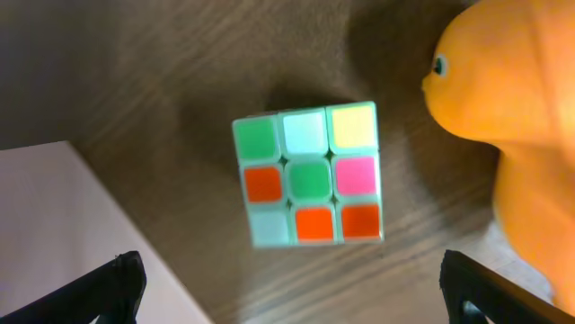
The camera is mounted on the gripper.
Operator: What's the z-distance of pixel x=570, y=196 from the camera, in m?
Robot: 0.107 metres
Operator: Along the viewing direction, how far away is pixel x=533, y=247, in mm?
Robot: 128 millimetres
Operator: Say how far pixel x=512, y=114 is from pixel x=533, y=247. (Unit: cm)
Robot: 6.5 centimetres
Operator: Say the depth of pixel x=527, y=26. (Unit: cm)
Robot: 9.6 centimetres
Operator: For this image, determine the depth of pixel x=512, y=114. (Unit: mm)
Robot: 106 millimetres
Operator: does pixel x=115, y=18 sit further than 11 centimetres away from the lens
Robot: Yes
